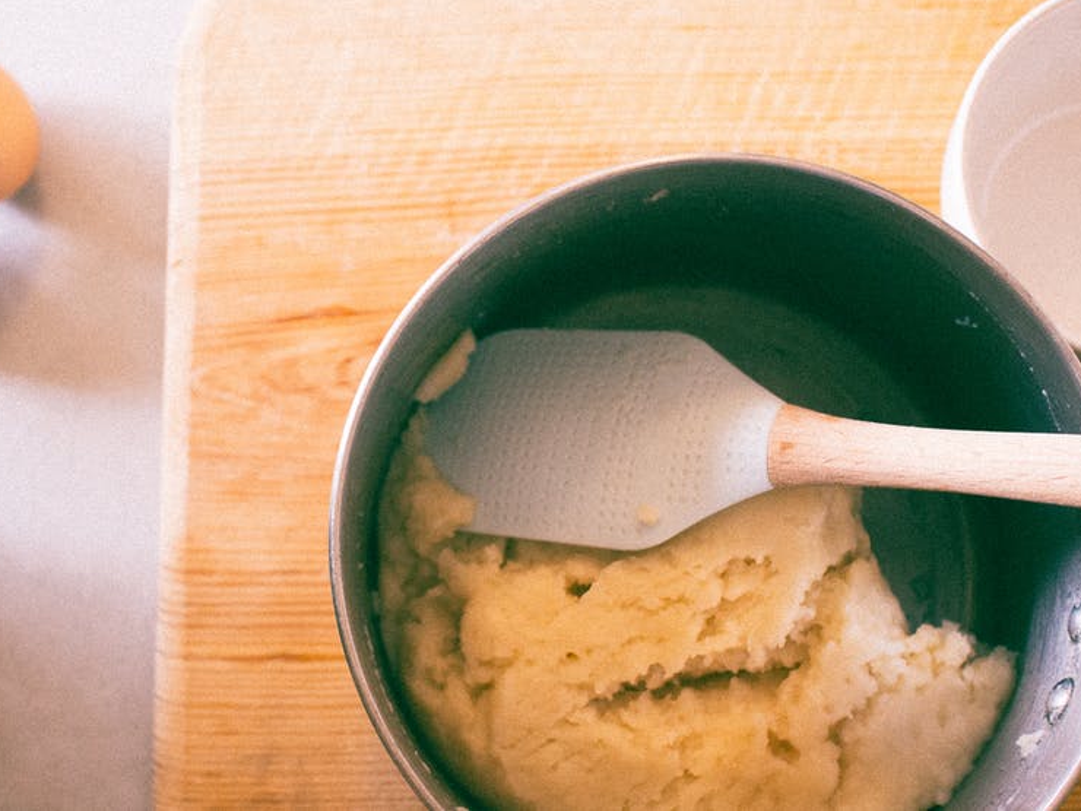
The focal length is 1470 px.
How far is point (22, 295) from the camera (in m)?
0.453
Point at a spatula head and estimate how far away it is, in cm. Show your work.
Pixel: (601, 436)
Opposite edges: (428, 436), (769, 436)
Apparent size = 769 - 428 = 341 px
Real size ~ 8.0 cm
Distance = focal length * real size / apparent size = 1470 * 8.0 / 341 = 34.5 cm
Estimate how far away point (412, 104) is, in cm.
37.6
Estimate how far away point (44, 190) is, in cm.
45.8
